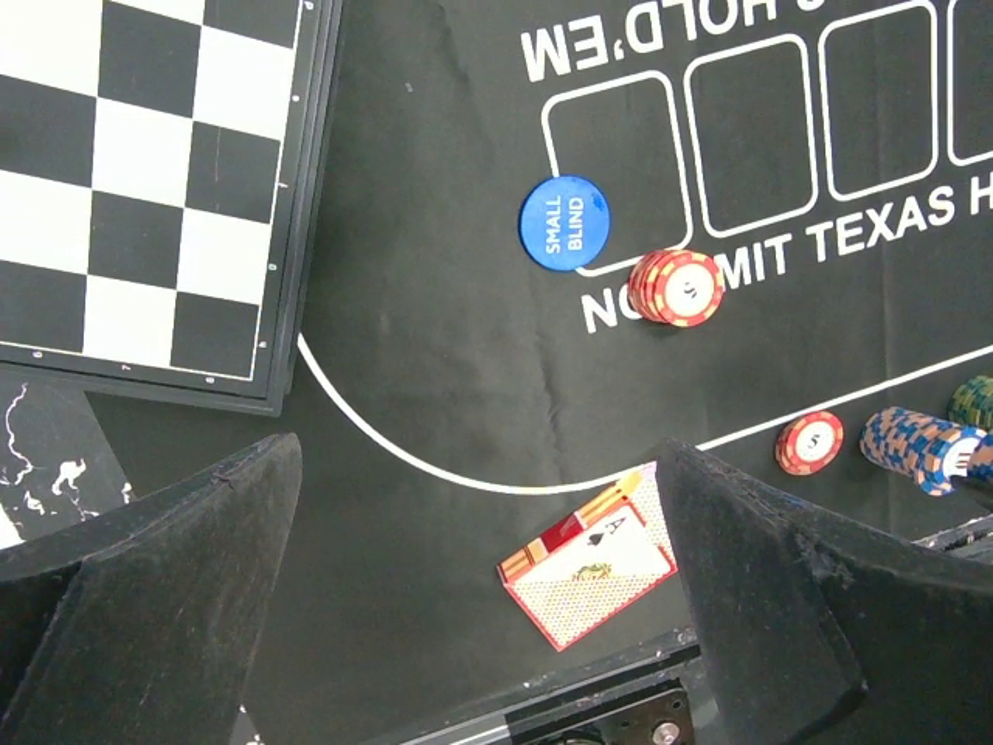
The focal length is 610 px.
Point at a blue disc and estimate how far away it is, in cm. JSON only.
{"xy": [567, 213], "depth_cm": 31.9}
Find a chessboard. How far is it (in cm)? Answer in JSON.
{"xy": [163, 120], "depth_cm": 24.4}
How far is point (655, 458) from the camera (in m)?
0.376
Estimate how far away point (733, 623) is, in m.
0.107
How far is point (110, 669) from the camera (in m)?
0.076
